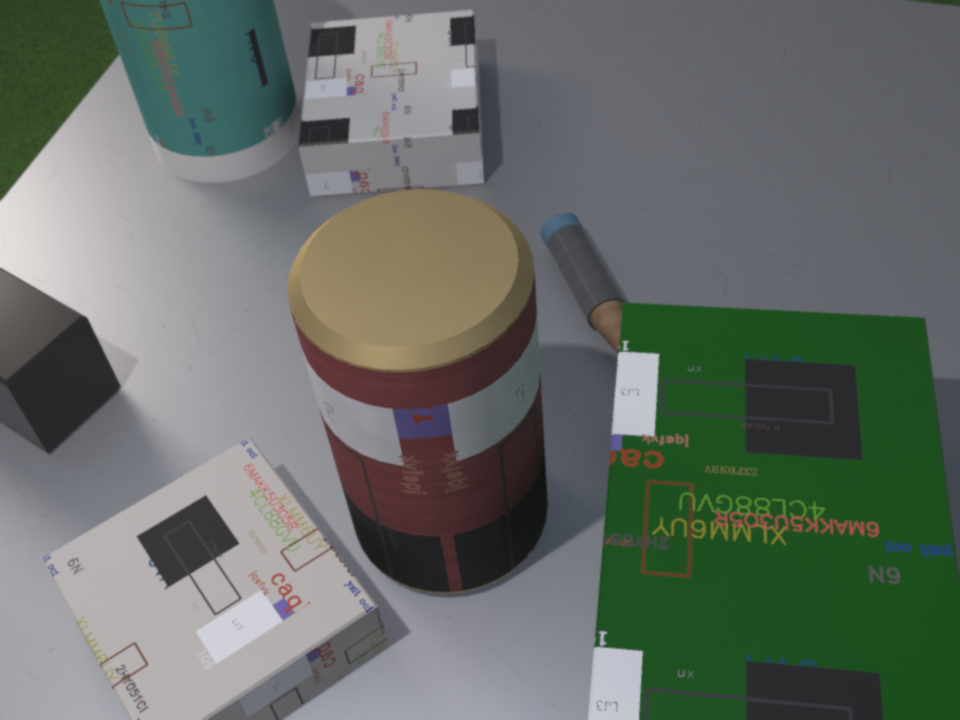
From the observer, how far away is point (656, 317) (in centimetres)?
38.5

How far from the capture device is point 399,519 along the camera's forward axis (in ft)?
1.159

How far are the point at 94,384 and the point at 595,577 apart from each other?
0.198m

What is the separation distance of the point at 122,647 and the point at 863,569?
0.214m

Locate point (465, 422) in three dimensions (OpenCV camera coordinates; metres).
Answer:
(-0.004, 0.017, 0.318)

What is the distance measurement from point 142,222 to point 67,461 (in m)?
0.125

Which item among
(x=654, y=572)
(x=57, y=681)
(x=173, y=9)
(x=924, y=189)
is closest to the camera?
(x=654, y=572)

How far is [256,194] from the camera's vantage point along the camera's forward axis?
0.521m

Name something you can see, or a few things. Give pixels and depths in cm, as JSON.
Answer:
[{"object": "marker", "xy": [585, 275], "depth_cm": 45.3}, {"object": "can", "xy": [428, 383], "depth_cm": 30.2}]

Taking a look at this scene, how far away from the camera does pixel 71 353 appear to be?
1.394 ft

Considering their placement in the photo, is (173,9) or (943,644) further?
(173,9)

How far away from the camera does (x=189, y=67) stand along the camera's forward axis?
1.579 ft

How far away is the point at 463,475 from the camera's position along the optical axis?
335 mm

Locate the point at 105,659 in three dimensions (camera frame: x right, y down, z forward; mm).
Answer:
(-111, 88, 352)

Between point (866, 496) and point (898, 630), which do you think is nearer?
point (898, 630)

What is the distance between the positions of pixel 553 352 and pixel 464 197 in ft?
0.434

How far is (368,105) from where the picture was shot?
508mm

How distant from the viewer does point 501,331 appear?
0.302 meters
